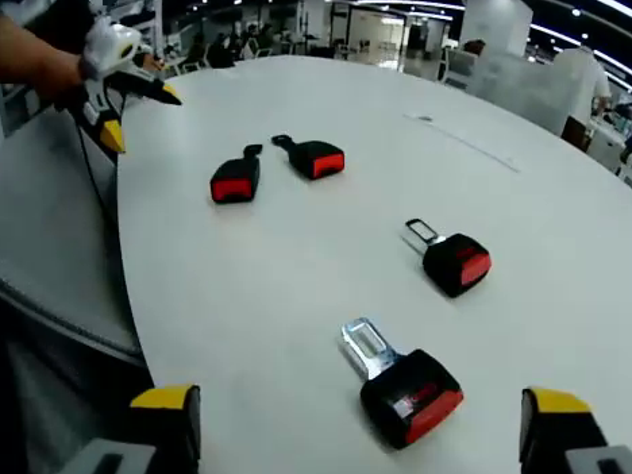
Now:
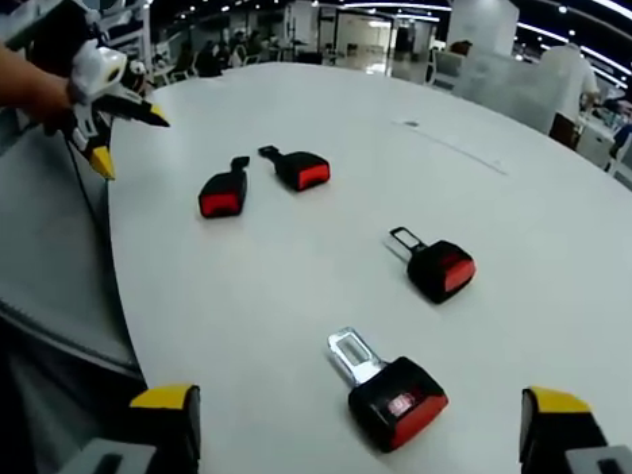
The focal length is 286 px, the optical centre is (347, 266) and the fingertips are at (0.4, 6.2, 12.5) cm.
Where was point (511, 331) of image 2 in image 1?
[525, 327]
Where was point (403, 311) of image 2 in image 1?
[418, 303]
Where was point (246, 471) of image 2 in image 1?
[251, 464]
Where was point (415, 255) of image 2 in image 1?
[430, 248]
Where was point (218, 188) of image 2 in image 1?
[230, 174]
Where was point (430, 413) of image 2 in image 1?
[445, 409]
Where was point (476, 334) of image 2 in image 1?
[491, 328]
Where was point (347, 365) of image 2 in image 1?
[361, 357]
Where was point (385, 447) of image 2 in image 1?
[397, 444]
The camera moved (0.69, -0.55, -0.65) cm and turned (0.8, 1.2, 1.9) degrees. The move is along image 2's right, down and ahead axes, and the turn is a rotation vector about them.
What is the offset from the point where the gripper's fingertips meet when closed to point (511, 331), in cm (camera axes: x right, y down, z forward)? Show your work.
Match in image 1: (525, 327)
Lens distortion: too large to triangulate
Depth: about 21.8 cm
Right of the camera: about 14.4 cm
Down from the camera: about 5.8 cm
Offset = (right, down, depth) - fingertips = (14.4, 5.8, 21.8) - (0.4, 6.2, 12.5) = (14.0, -0.4, 9.3) cm
Is that point where the fingertips would close? no
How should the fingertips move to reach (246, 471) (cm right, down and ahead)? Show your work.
Match in image 1: (251, 464)
Lens distortion: too large to triangulate
Depth: about 13.4 cm
Right of the camera: about -6.2 cm
Down from the camera: about 12.7 cm
Offset = (right, down, depth) - fingertips = (-6.2, 12.7, 13.4) - (0.4, 6.2, 12.5) = (-6.6, 6.5, 0.9) cm
Is that point where the fingertips would close? no
